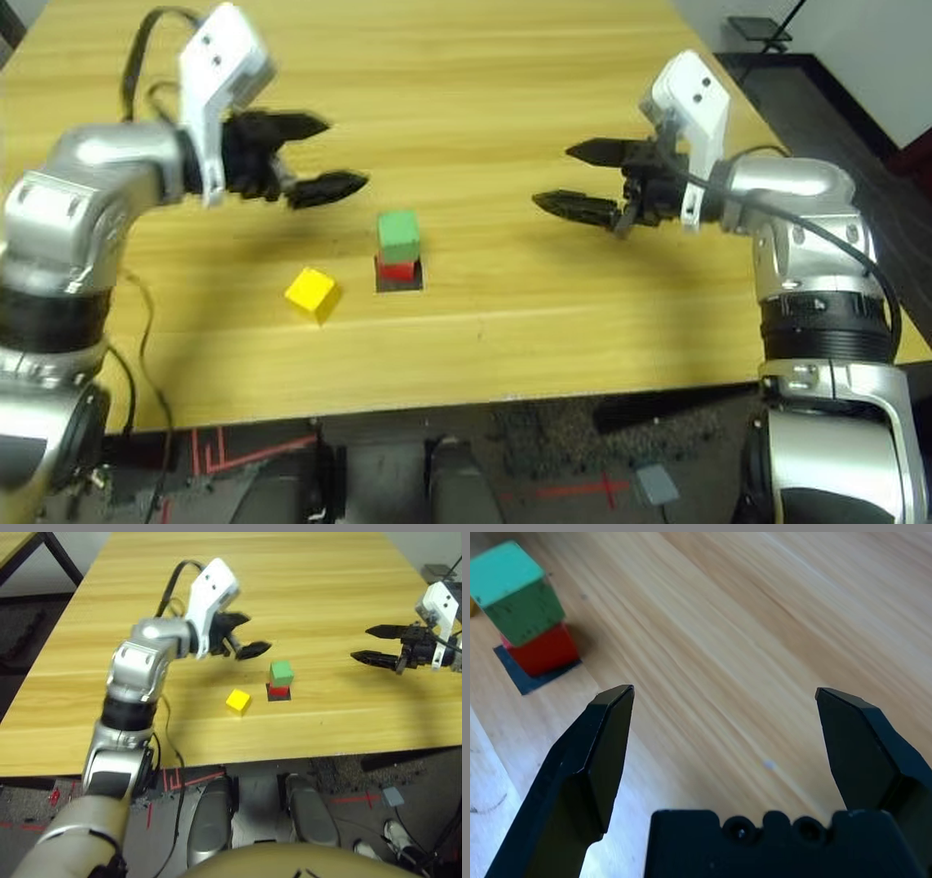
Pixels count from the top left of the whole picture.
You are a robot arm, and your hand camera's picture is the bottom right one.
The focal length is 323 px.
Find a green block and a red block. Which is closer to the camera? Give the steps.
Green block: pixel (511, 592), depth ~ 17.7 cm
Red block: pixel (544, 648), depth ~ 22.2 cm
Compare the depths: 17.7 < 22.2
Answer: green block
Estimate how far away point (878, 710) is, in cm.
9.7
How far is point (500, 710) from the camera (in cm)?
22.5
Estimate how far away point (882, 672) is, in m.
0.24
